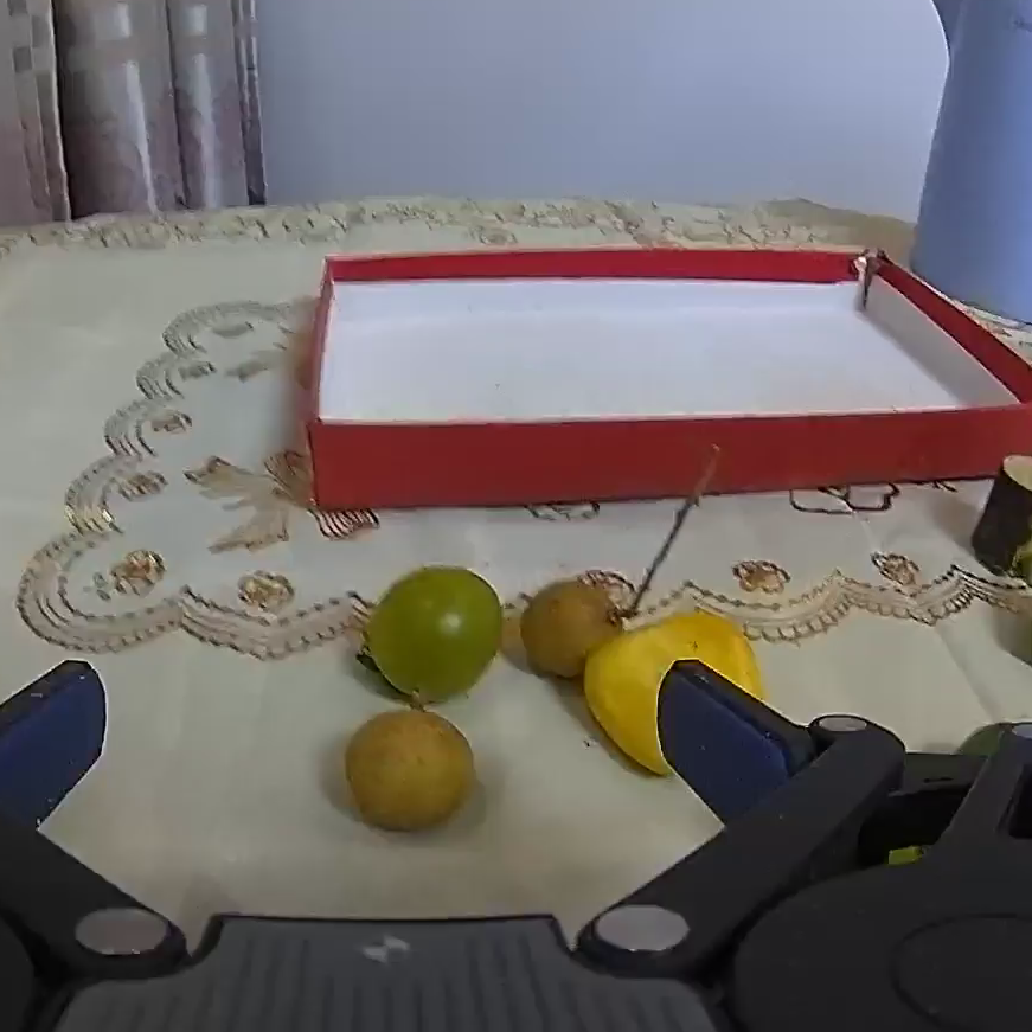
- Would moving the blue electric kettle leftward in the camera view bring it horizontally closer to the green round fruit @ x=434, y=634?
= yes
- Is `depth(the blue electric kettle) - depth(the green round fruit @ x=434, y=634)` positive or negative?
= positive
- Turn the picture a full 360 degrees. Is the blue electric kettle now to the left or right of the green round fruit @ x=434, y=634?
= right
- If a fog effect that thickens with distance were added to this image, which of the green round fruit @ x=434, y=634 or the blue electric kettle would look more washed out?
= the blue electric kettle
